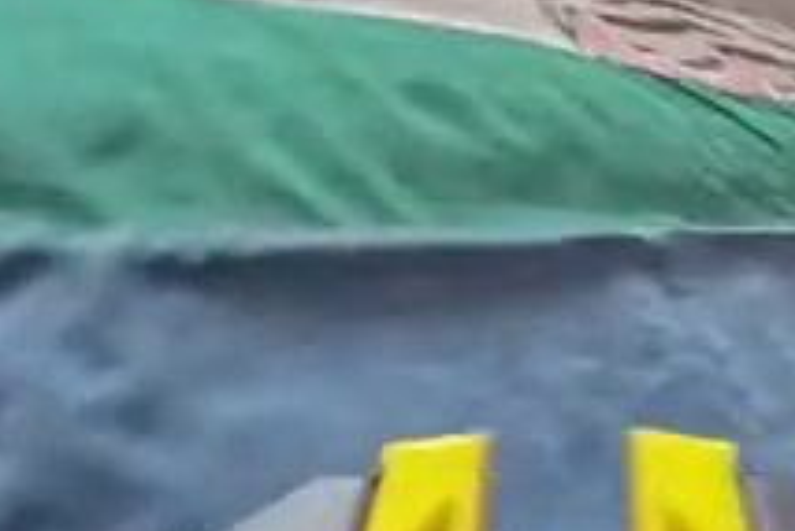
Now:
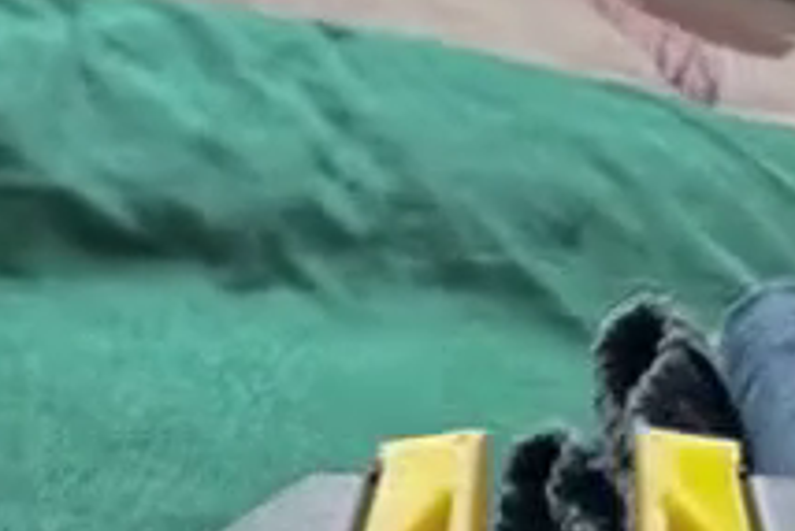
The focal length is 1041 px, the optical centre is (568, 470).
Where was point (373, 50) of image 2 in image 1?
out of view
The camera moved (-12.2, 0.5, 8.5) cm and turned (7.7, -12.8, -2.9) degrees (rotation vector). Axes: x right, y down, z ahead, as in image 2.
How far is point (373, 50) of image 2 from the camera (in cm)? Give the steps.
Match in image 1: out of view, so can't triangulate
Depth ≈ 56.6 cm
